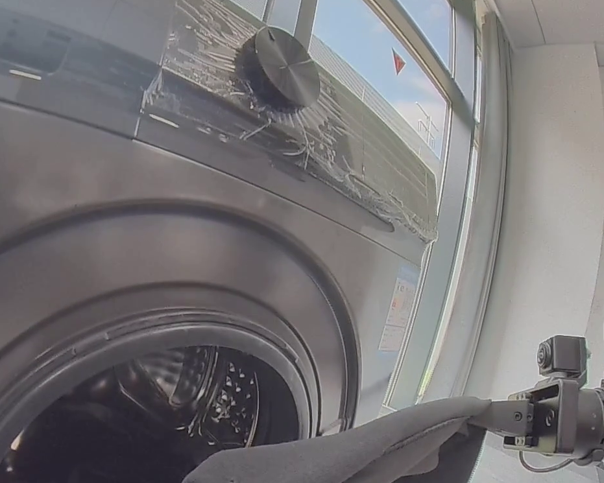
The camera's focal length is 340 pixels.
**Is it the case that point (218, 190) is closer to the camera than point (379, 234)? Return a boolean.**
true

**How much distance separates the camera from point (435, 332)? Use millimeters. A rough figure will do.**
1983mm

**What's the z-distance of point (433, 205) from the camera? Use millimeters. A rough figure will do.**
439mm

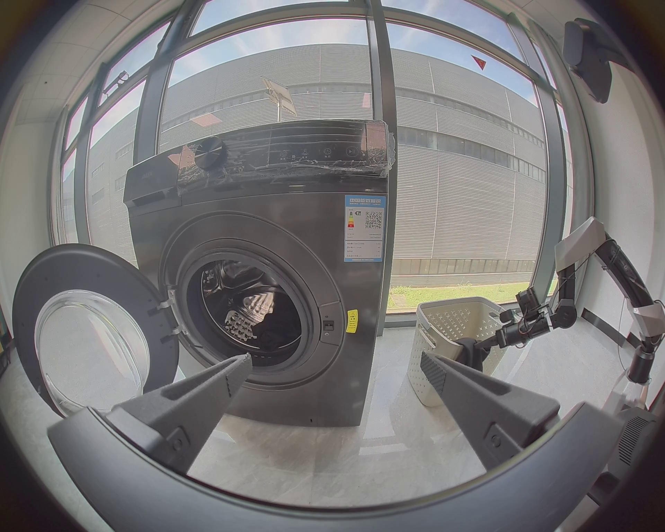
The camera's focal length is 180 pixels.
**Is it the case that point (260, 166) is closer to the camera than point (438, 314)? Return a boolean.**
true

**How much distance separates the camera from the control panel near (278, 153)? Use millimeters. A rough figure will do.**
247mm

**What's the z-distance of point (493, 276) from the camera? Use millimeters. A rough figure will do.**
1000mm

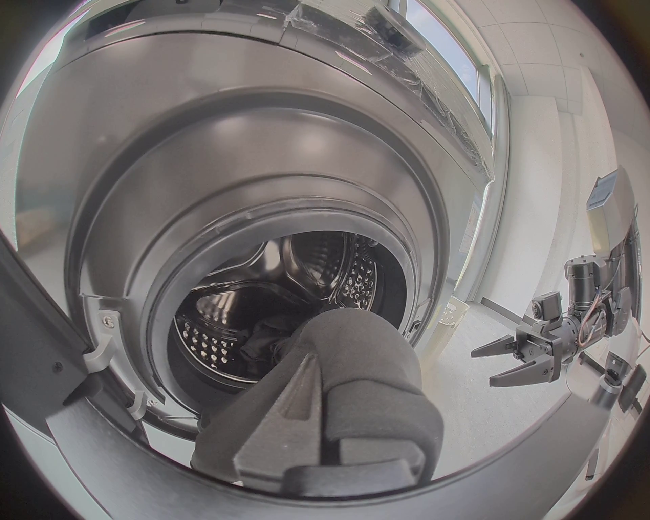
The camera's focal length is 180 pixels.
**Is it the case that the drum near (271, 298) is closer to the camera than point (398, 221)? Return a boolean.**
false

**How much distance separates the camera from point (189, 314)? Use millimeters. A rough figure will do.**
359mm

**What's the z-distance of point (262, 271) from the camera? Use millimeters. A rough figure will do.**
419mm

